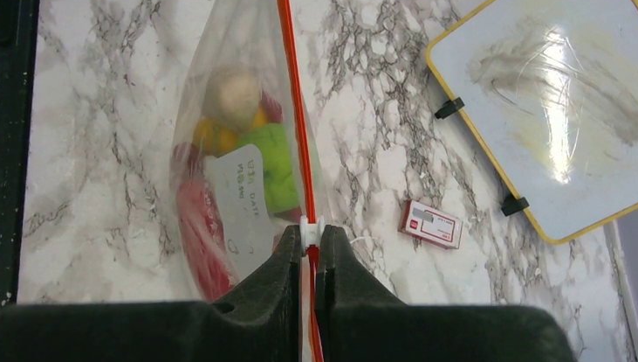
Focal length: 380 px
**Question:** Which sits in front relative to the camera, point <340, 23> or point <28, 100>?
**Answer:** Point <28, 100>.

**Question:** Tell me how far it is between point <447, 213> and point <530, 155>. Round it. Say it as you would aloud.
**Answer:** Twelve centimetres.

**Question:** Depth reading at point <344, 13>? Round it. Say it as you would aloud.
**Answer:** Forty-seven centimetres.

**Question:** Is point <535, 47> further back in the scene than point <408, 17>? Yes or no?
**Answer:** No.

